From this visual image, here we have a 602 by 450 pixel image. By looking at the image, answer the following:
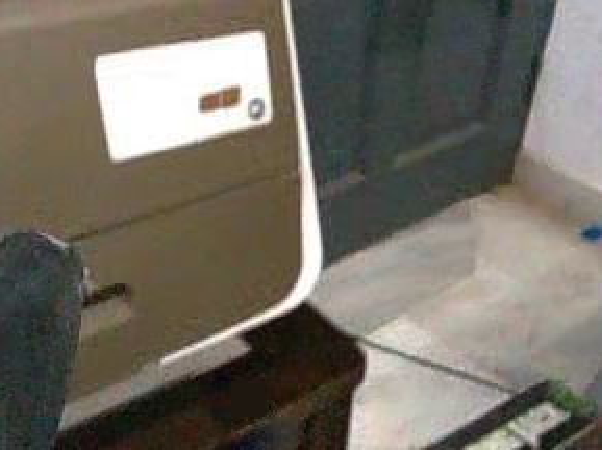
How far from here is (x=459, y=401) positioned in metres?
1.13

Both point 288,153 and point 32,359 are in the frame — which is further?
point 288,153

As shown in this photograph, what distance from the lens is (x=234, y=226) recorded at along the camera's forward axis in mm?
452

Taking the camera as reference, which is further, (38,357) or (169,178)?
(169,178)

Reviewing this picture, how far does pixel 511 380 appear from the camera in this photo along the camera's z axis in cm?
117.9

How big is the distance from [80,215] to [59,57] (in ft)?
0.24

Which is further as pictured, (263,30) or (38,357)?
(263,30)

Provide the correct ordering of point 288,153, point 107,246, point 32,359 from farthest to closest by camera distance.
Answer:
point 288,153
point 107,246
point 32,359

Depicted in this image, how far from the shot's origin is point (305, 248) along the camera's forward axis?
488 mm

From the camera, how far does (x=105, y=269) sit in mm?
411

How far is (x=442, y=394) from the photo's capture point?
1.13 meters

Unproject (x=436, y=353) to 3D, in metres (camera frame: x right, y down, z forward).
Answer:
(0.191, 0.179, 1.193)

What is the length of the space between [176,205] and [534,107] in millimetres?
1243

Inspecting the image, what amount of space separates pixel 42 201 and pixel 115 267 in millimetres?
52

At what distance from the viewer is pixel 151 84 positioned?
0.40 metres

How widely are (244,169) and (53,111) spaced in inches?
4.31

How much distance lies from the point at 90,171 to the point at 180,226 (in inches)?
2.28

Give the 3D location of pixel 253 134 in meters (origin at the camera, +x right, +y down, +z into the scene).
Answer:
(-0.025, -0.048, 0.444)

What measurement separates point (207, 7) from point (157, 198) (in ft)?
0.32

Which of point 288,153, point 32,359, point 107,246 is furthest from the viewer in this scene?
point 288,153

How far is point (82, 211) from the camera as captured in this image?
0.40 m

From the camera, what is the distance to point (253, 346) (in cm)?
58.4

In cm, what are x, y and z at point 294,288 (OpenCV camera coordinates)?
(-0.3, 3.6, 49.0)
